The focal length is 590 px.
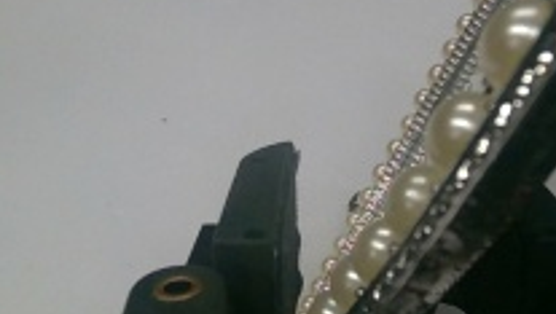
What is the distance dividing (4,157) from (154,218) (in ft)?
0.250

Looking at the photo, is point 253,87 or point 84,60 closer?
point 253,87

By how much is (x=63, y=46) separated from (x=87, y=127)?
0.235 ft

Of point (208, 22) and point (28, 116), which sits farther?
point (208, 22)

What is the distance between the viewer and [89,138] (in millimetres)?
236

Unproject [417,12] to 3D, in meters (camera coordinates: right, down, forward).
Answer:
(0.068, -0.070, 0.276)

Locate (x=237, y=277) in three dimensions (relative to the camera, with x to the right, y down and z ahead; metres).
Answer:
(-0.005, 0.016, 0.076)

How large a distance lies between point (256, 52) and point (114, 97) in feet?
0.213

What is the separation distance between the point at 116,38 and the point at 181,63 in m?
0.045

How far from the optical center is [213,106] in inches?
9.49

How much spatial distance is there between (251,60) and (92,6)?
0.113 meters

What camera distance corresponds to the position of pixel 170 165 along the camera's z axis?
217 mm

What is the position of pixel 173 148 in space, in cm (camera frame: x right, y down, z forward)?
(-3.9, -0.3, 22.4)

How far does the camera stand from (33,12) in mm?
327

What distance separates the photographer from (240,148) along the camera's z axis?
0.219m

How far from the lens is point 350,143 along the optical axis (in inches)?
8.40

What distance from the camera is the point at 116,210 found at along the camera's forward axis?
0.204m

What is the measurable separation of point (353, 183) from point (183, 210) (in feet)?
0.189

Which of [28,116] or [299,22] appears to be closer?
[28,116]

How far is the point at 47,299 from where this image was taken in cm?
18.0

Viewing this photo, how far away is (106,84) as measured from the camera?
10.39 inches
